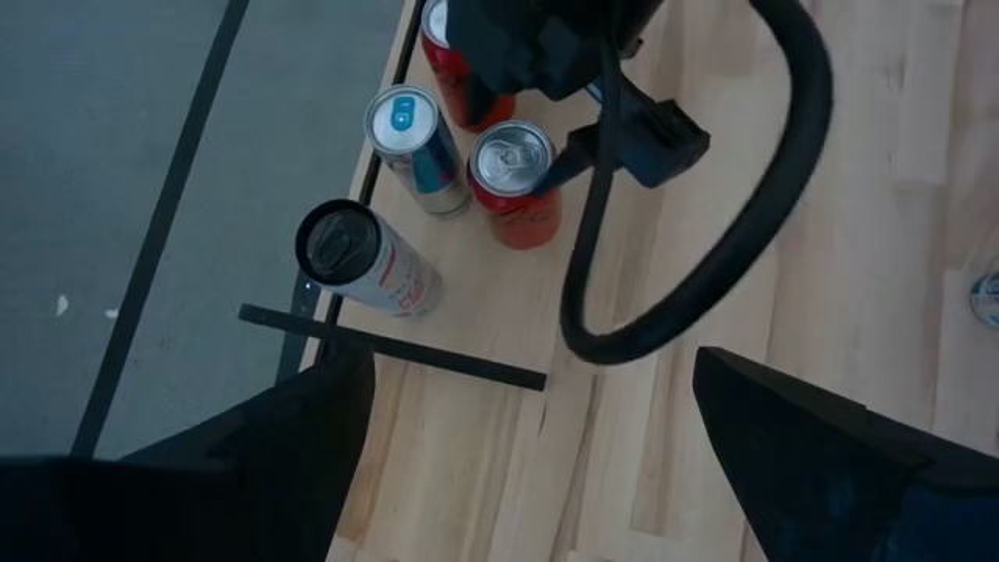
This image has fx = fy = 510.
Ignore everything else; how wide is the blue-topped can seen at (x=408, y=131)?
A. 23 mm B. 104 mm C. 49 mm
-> C
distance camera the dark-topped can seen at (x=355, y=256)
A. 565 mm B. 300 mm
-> B
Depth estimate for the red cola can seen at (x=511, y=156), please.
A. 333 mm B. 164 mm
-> A
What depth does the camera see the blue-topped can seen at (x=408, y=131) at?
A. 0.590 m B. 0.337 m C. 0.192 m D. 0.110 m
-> B
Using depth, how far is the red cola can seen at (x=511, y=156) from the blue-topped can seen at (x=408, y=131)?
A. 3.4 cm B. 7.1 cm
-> B
